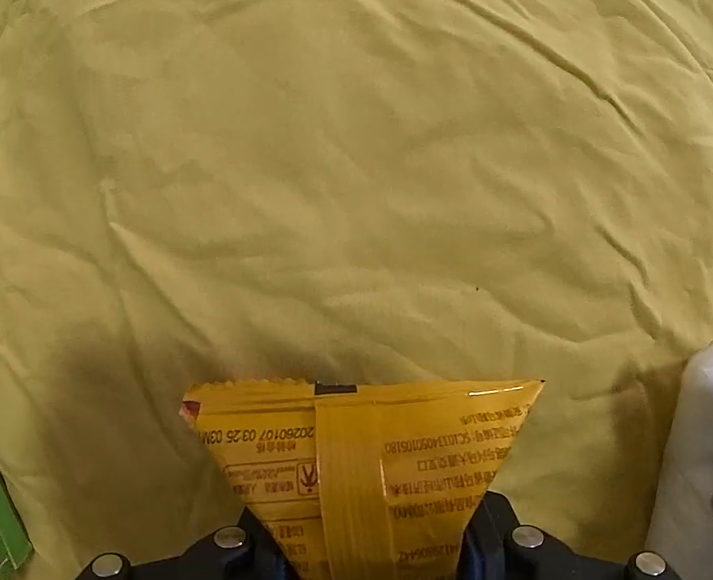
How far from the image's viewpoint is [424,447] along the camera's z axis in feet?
0.24

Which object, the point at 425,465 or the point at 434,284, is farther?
the point at 434,284

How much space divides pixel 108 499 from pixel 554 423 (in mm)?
148

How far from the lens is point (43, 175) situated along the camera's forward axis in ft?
0.34

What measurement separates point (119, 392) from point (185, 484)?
0.03 metres

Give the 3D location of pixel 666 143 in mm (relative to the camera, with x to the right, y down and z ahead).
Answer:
(113, -59, 117)

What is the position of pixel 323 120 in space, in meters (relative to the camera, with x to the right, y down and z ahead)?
(-0.010, -0.048, 0.112)

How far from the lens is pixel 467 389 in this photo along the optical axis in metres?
0.08

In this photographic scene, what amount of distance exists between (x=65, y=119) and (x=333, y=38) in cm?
8.9

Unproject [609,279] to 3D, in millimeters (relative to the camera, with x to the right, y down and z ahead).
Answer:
(81, -6, 117)

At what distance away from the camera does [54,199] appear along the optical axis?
10.6 cm

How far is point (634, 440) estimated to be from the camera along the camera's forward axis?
0.389ft

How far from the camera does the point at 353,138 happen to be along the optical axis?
113 millimetres

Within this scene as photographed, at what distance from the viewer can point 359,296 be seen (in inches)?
4.49

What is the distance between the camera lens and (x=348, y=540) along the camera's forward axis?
0.218ft

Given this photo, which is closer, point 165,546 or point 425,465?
point 425,465

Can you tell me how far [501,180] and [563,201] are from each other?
2.1 centimetres

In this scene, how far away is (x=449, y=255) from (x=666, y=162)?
0.10 meters

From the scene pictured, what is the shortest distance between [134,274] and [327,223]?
5.8 centimetres

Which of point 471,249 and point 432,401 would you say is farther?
point 471,249

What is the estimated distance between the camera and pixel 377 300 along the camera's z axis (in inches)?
4.51
